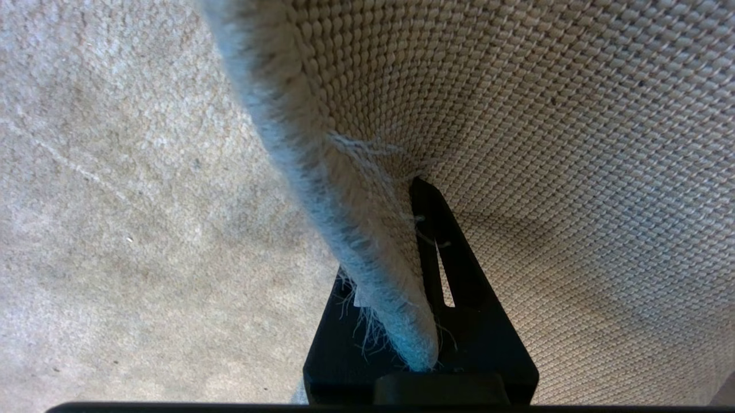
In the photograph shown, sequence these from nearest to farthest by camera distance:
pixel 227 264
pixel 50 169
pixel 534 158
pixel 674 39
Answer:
pixel 674 39 → pixel 534 158 → pixel 50 169 → pixel 227 264

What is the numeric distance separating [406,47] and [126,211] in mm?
170

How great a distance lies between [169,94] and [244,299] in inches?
5.52

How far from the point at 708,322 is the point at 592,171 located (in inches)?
4.35

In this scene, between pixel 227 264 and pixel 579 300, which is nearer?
pixel 579 300

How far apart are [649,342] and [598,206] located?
100mm

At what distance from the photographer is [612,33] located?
0.379 ft

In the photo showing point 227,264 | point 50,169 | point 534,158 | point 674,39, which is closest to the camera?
point 674,39

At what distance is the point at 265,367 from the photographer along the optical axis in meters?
0.297

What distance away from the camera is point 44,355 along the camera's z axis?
0.913 feet

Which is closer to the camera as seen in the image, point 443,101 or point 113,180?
point 443,101

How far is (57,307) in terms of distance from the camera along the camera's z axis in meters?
0.241

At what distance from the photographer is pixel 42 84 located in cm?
14.9

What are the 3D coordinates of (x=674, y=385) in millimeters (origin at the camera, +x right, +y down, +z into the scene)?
(178, 105, 206)

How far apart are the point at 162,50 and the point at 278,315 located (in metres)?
0.177

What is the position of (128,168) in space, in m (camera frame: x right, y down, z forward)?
(-0.117, -0.017, 0.176)

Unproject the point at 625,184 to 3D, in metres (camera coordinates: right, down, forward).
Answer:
(0.102, -0.008, 0.143)

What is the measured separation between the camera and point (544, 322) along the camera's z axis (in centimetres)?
19.2

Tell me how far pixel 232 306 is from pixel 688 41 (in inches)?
10.39

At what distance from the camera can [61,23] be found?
135 millimetres

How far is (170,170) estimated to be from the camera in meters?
0.178

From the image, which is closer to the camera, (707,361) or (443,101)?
(443,101)

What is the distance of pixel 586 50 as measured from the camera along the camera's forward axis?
12.0 cm
